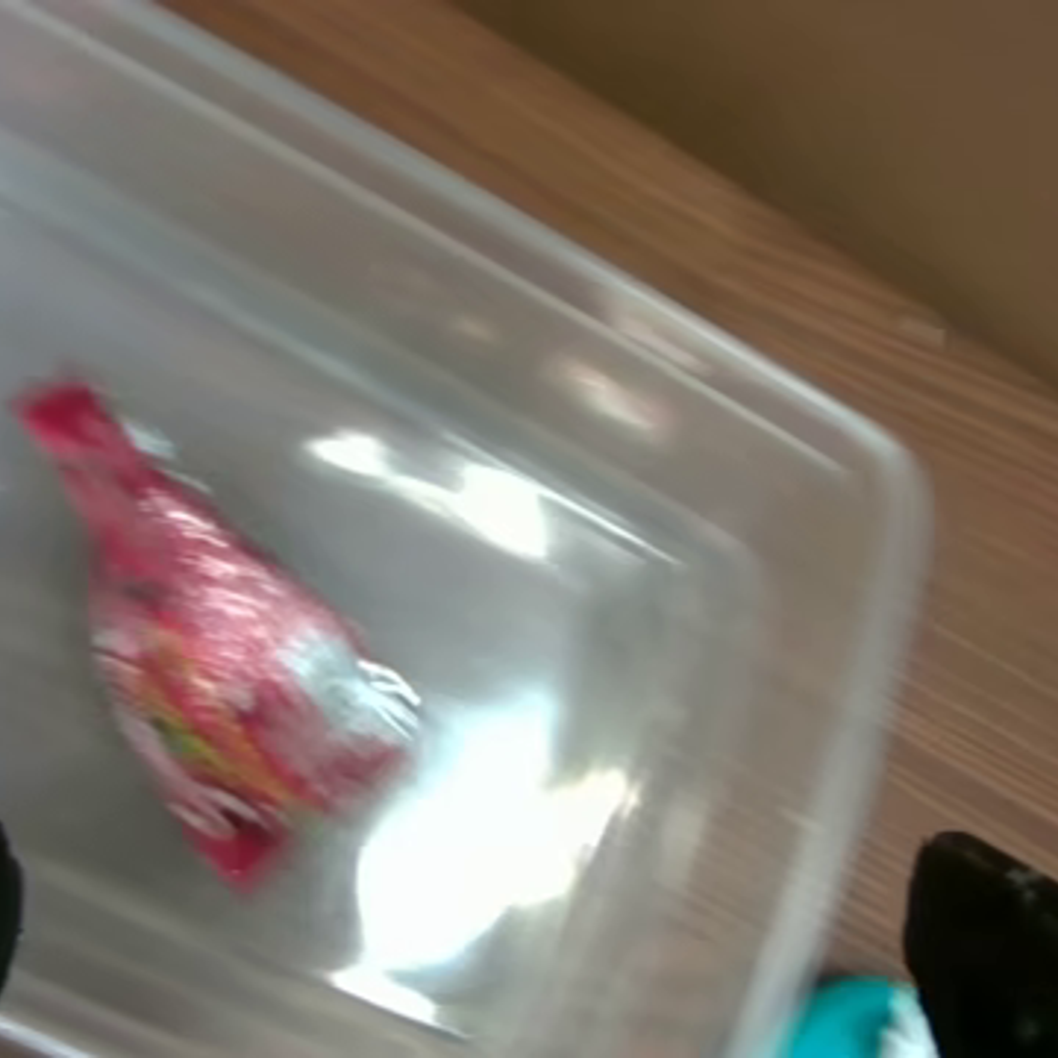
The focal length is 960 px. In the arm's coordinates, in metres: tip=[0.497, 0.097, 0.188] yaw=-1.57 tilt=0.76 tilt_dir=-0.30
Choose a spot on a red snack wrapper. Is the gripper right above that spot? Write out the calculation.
Red snack wrapper: pixel (265, 718)
Spot straight below the gripper: (288, 820)
Offset right in the picture ≈ -0.008 m
Offset up in the picture ≈ 0.026 m
Picture right, in the arm's axes = (cos(yaw), sin(yaw)) = (cos(-1.57), sin(-1.57)) = (0.001, -1.000)
Picture up, in the arm's axes = (-sin(yaw), cos(yaw)) = (1.000, 0.001)
Move = offset right × picture right + offset up × picture up = -0.008 × (0.001, -1.000) + 0.026 × (1.000, 0.001) = (0.026, 0.008) m
New position = tip + move = (0.497, 0.097) + (0.026, 0.008) = (0.523, 0.105) m
Length of the move = √(0.026² + 0.008²) = 0.027 m
Lined up (within 0.02 m)? 0.027 ≥ 0.02, so no
